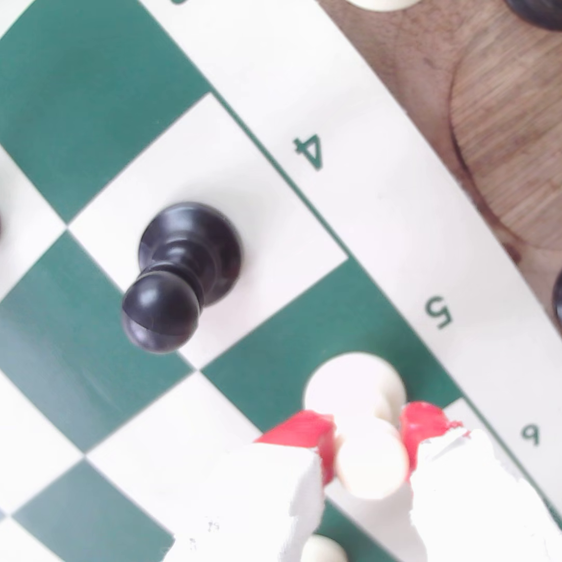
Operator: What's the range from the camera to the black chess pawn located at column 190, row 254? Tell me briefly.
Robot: About 9.9 cm from the camera.
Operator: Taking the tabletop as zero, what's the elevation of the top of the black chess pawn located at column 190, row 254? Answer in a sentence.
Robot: Its top is 3.1 cm up.
